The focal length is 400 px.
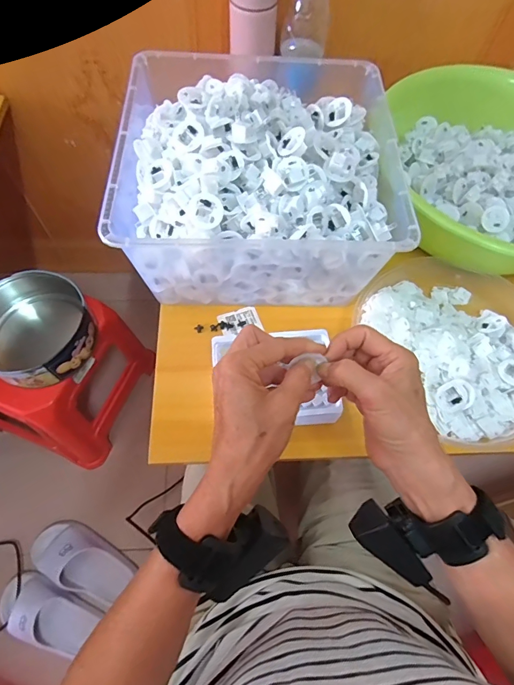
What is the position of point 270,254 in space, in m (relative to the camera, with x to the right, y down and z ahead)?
(0.013, -0.087, 0.394)

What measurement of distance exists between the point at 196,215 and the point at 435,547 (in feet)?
1.14

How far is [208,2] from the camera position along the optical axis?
555 millimetres

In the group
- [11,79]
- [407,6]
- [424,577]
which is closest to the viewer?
[424,577]

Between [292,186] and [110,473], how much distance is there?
86.5 centimetres

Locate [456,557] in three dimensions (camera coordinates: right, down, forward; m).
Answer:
(0.141, 0.152, 0.282)

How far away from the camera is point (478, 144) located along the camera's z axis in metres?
0.56

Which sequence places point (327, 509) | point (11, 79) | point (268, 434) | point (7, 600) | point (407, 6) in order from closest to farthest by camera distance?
1. point (268, 434)
2. point (327, 509)
3. point (407, 6)
4. point (11, 79)
5. point (7, 600)

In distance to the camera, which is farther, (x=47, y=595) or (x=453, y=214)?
(x=47, y=595)

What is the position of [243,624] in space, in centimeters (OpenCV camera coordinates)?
(-1.2, 24.7, 34.9)

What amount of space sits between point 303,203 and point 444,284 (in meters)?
0.25

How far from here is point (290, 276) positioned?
1.417 ft

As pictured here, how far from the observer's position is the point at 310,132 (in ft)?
1.41

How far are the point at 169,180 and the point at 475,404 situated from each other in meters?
0.41

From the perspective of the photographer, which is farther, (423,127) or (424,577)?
(423,127)

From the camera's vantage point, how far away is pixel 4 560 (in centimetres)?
84.4

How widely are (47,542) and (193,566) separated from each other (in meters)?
0.71

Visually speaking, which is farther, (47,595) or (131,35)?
(47,595)

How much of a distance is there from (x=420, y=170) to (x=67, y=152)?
638mm

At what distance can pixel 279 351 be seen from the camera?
0.29 meters

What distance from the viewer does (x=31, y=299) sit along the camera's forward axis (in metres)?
0.71

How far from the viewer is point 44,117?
2.310ft

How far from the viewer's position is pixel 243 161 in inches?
15.92
